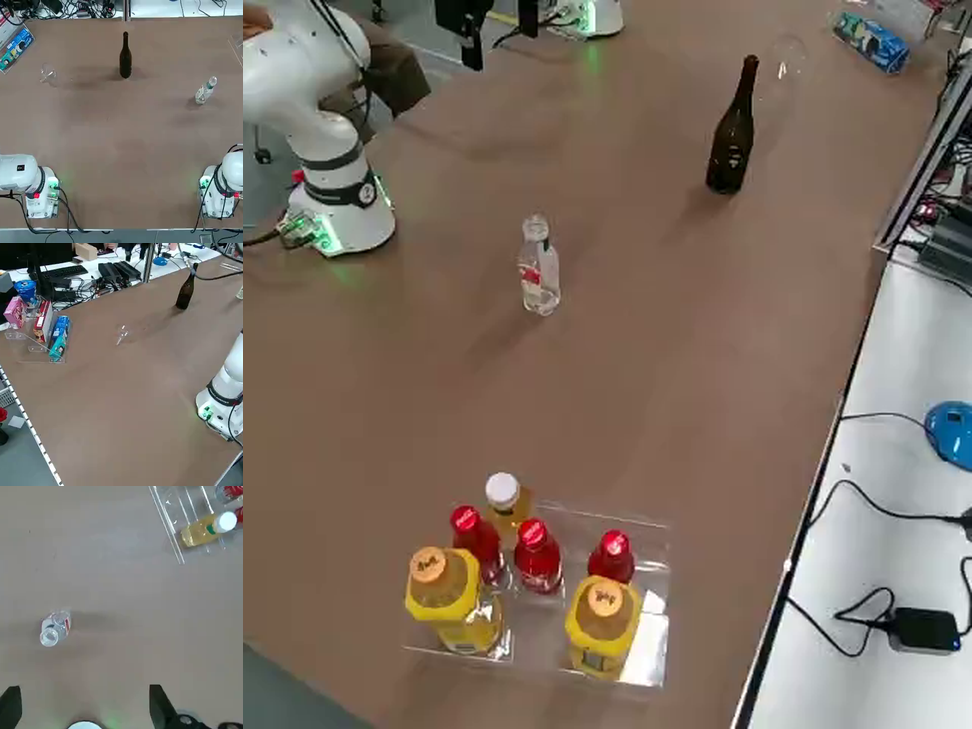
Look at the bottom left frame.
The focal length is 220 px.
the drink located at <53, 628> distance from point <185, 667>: 18.3 inches
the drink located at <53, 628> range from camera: 19.4 inches
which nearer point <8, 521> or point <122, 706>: point <8, 521>
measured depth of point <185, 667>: 29.1 inches
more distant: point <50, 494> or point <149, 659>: point <149, 659>
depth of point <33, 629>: 26.1 inches
